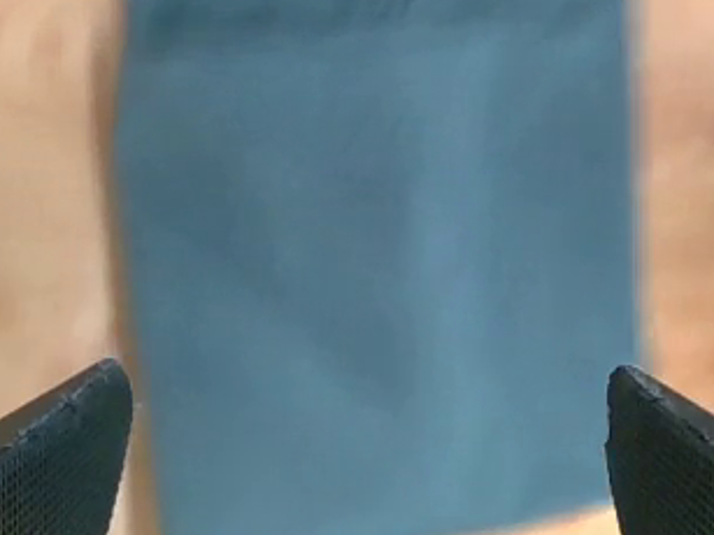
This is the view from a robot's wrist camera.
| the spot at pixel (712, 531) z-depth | 4.0 inches |
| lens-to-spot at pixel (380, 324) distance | 11.5 inches |
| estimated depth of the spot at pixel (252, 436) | 11.1 inches |
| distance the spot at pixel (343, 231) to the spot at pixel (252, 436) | 2.7 inches |
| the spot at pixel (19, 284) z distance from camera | 10.8 inches |
